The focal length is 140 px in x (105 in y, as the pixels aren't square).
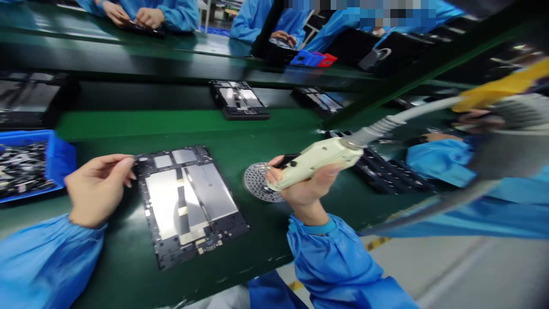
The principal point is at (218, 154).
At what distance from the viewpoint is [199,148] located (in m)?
0.308

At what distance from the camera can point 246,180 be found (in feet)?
0.989

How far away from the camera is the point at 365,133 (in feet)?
0.385

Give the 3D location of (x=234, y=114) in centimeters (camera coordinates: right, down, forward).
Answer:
(5.1, -16.6, 42.3)

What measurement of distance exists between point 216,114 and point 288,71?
0.754 m

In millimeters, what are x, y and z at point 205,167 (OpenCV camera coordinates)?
(-29, 37, 285)

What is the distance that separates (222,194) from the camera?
0.258 m

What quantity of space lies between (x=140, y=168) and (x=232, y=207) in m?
0.200

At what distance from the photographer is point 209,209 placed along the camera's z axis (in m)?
0.238

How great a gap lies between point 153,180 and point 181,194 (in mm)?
65

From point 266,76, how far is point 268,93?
0.315m

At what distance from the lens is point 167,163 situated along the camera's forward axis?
0.910 feet

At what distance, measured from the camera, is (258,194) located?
28.9 cm

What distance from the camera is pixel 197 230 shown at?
0.217 meters

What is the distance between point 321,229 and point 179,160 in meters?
0.286

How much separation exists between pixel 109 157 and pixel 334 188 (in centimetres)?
48.1

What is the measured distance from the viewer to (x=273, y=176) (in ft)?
0.706

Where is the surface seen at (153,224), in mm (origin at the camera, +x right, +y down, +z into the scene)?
(-103, 146, 214)
